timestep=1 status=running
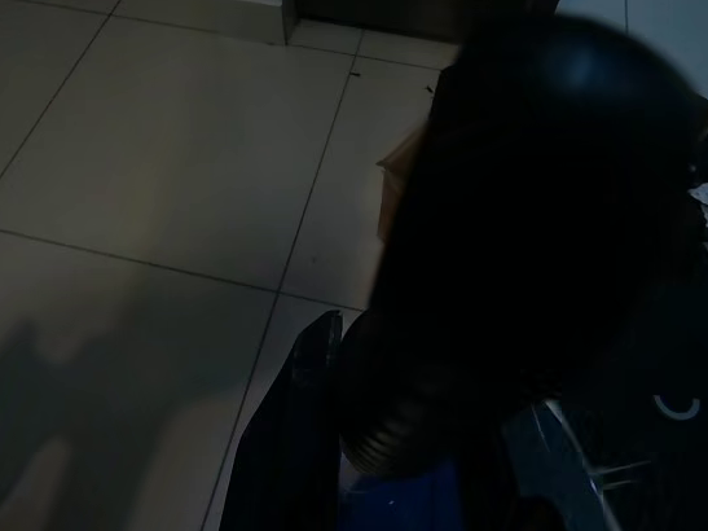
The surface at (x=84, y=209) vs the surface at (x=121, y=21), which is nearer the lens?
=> the surface at (x=84, y=209)
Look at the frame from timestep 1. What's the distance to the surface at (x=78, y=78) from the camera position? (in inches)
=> about 39.3 inches
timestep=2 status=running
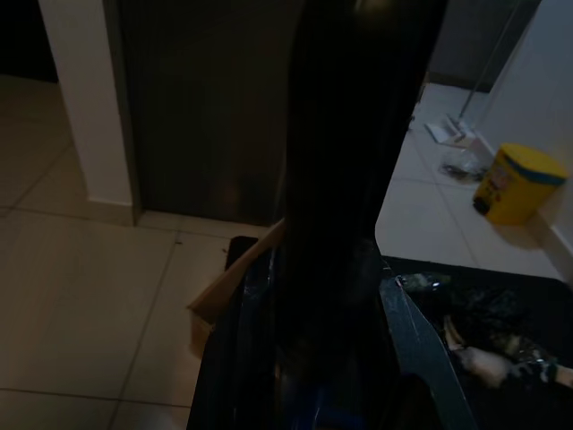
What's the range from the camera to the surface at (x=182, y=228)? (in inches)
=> about 46.9 inches
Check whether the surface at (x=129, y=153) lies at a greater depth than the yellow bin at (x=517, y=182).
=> no
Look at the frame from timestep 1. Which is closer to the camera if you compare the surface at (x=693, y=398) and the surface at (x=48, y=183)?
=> the surface at (x=693, y=398)
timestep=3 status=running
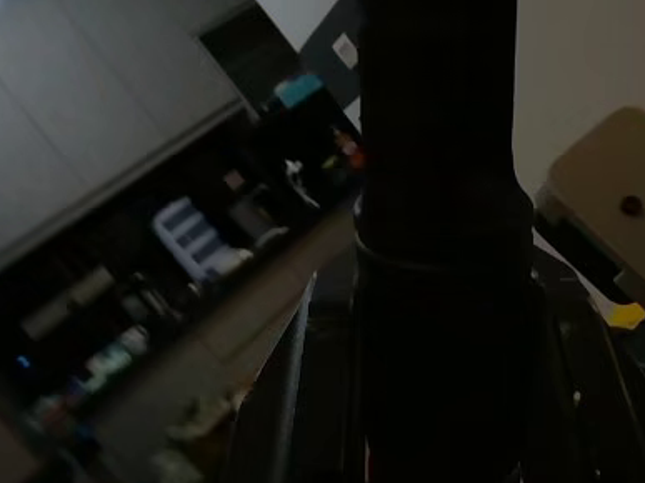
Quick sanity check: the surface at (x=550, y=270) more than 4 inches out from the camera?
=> no
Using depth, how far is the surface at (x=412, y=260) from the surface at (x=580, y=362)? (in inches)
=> about 0.9 inches
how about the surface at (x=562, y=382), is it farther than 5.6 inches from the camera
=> no
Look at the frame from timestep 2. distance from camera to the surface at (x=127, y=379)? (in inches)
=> about 33.3 inches
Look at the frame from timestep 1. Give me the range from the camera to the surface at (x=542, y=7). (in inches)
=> about 36.7 inches
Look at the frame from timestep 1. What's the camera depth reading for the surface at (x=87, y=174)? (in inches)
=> about 35.6 inches
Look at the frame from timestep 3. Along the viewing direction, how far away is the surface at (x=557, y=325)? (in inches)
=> about 2.9 inches
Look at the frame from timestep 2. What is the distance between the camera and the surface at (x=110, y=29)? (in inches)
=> about 32.0 inches
